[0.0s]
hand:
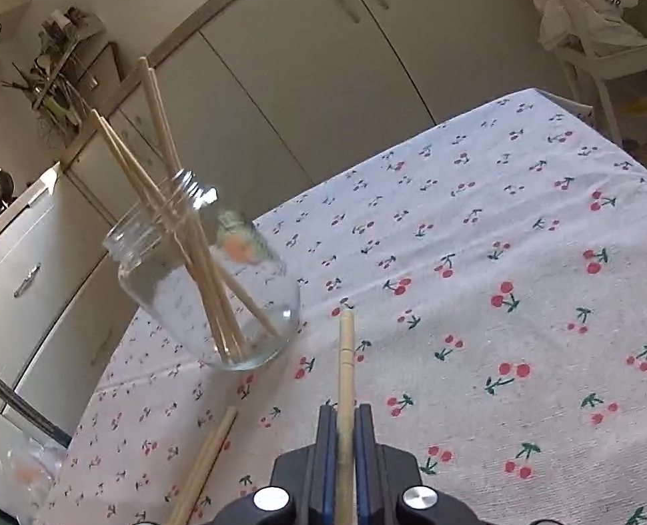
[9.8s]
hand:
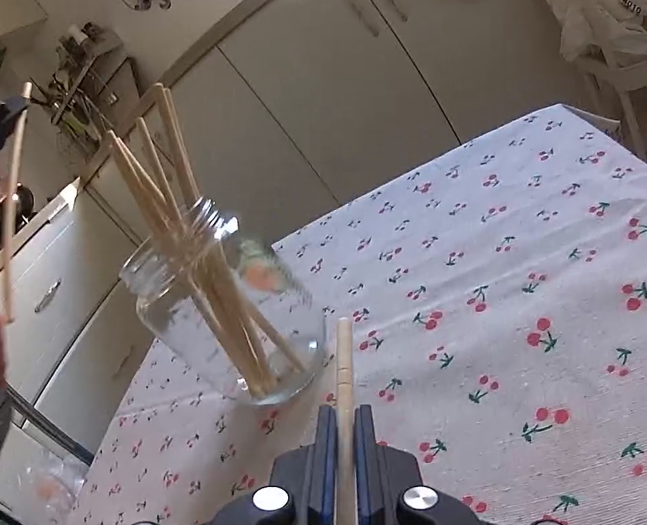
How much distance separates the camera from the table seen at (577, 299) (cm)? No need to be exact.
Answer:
16 cm
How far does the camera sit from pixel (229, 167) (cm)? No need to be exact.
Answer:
114 cm
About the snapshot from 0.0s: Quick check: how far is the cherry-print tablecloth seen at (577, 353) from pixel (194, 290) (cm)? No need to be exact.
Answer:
19 cm
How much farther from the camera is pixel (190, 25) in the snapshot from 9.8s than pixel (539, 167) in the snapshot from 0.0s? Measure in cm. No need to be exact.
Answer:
116 cm
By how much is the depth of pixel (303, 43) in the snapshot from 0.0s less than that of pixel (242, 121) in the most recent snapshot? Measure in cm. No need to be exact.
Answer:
16 cm
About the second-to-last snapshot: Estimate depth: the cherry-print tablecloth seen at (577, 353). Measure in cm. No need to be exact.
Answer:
13 cm
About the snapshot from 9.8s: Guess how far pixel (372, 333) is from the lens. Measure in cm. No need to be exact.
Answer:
24 cm
